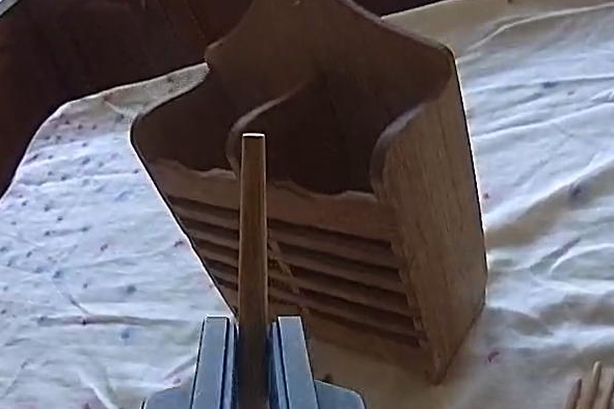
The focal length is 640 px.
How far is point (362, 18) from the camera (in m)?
0.263
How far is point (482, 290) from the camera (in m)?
0.307
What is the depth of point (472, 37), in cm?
51.0
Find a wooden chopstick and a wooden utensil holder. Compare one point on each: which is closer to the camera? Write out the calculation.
Wooden chopstick: at (252, 248), depth ≈ 13.6 cm
Wooden utensil holder: at (336, 207), depth ≈ 25.0 cm
Comparison: 13.6 < 25.0
Closer to the camera: wooden chopstick
